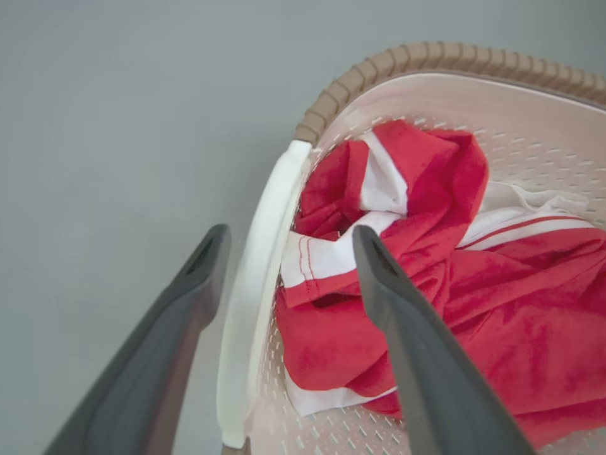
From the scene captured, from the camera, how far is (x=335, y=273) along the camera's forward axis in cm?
15.6

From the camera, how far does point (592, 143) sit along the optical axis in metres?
0.164

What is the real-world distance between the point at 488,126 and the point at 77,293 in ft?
0.933

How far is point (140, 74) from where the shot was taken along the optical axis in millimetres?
219

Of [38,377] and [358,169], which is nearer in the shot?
[358,169]

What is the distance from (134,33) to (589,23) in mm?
422

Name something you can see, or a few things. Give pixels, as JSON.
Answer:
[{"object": "smooth white plastic loop handle", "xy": [256, 303]}]

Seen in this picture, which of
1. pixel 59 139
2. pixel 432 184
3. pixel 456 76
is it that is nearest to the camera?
pixel 456 76

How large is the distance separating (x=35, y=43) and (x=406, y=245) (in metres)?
0.302

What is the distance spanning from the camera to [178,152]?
0.224 meters

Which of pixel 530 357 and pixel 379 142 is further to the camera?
pixel 530 357

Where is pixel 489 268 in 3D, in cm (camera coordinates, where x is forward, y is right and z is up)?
(21.3, 12.4, -2.7)

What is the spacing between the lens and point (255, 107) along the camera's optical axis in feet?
0.770

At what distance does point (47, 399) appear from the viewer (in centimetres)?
20.7

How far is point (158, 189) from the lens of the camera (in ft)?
0.726

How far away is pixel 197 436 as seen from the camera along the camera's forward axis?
0.226m

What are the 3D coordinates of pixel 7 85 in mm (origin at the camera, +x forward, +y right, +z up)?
(201, -222, 107)

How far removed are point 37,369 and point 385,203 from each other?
26.7 cm
